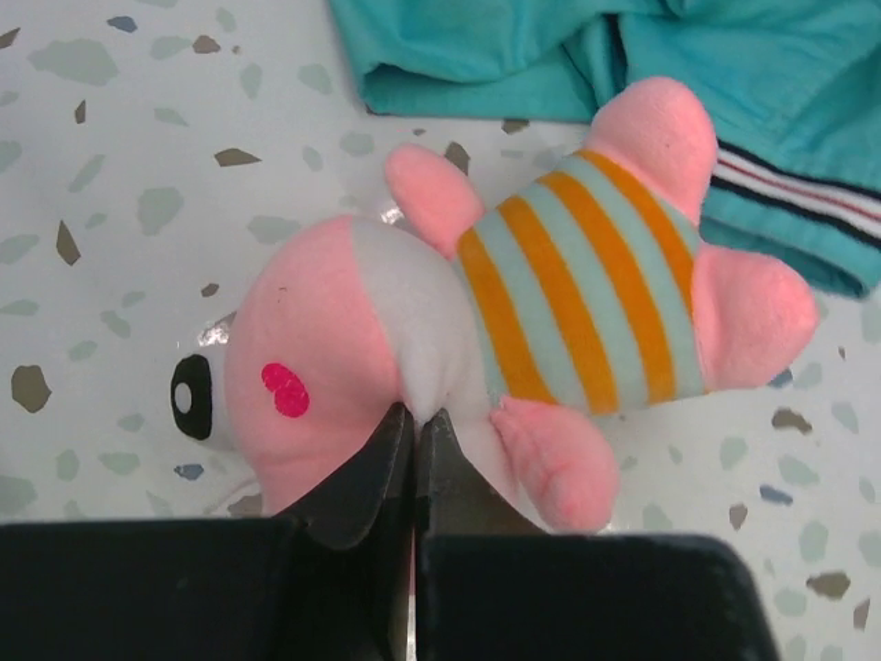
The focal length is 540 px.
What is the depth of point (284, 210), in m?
0.225
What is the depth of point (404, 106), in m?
0.231
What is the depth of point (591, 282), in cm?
15.3
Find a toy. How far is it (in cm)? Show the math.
Pixel: (567, 303)
Opposite edges: (259, 479), (698, 220)
Size in the image = sqrt((698 - 259)^2 + (479 - 220)^2) = 510 px
Physical size ≈ 15.4 cm
Depth = focal length * physical size / size in the image = 540 * 15.4 / 510 = 16.3 cm
